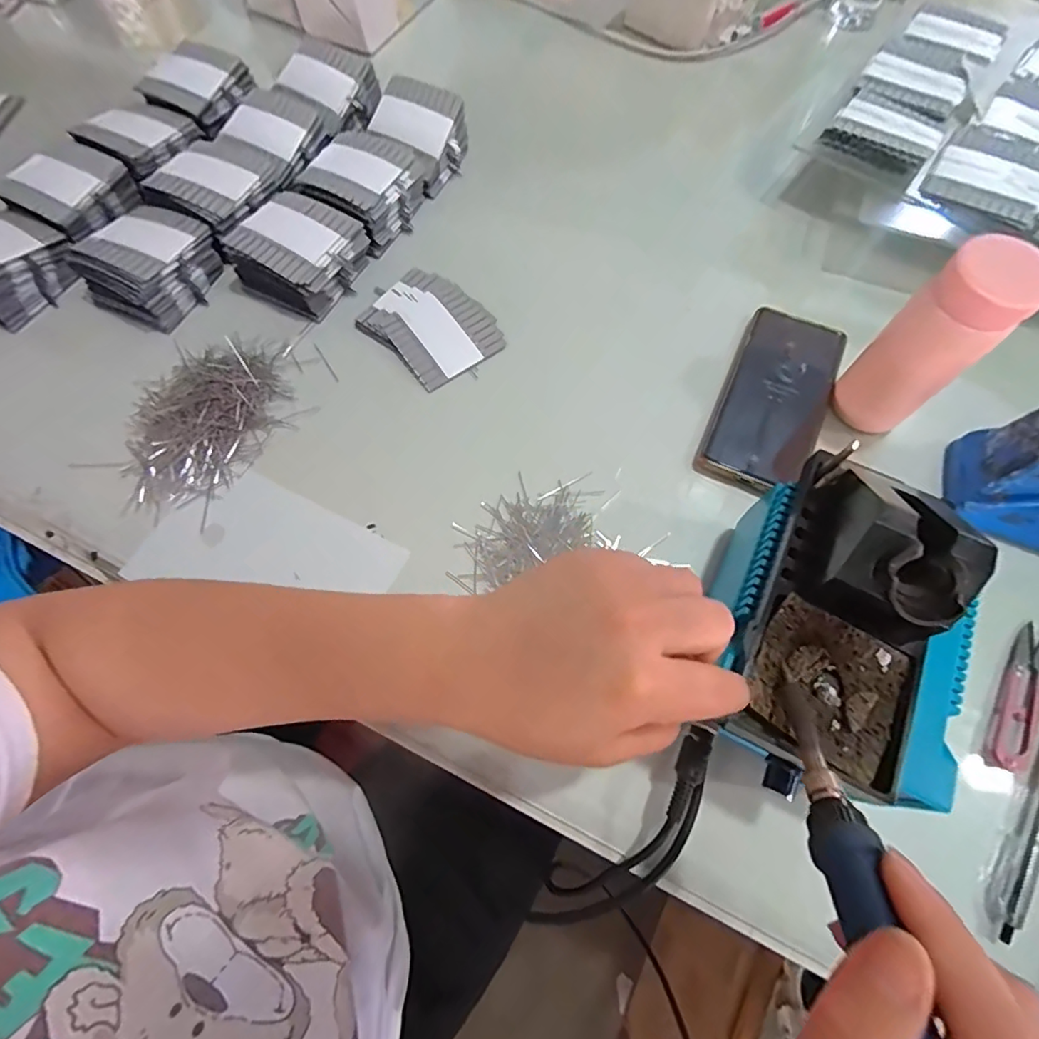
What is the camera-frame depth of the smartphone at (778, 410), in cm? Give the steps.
Opposite edges: (805, 320), (742, 486)
True size across the view ≈ 14.0 cm
Size in the image = sqrt((805 - 742)^2 + (486 - 320)^2) = 178 px
Focal length ≈ 530 px
Depth = focal length * true size / size in the image = 530 * 14.0 / 178 = 41.7 cm
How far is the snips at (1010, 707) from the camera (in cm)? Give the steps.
Opposite edges: (1032, 622), (994, 767)
True size across the view ≈ 9.7 cm
Size in the image = sqrt((1032 - 994)^2 + (767 - 622)^2) = 150 px
Depth = focal length * true size / size in the image = 530 * 9.7 / 150 = 34.3 cm
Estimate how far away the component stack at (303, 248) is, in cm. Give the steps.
Opposite edges: (230, 230), (351, 290)
True size across the view ≈ 11.8 cm
Size in the image = sqrt((351 - 230)^2 + (290 - 230)^2) = 135 px
Depth = focal length * true size / size in the image = 530 * 11.8 / 135 = 46.3 cm
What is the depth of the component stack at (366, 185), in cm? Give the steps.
Opposite edges: (320, 151), (412, 227)
True size across the view ≈ 11.3 cm
Size in the image = sqrt((412 - 320)^2 + (227 - 151)^2) = 119 px
Depth = focal length * true size / size in the image = 530 * 11.3 / 119 = 50.3 cm
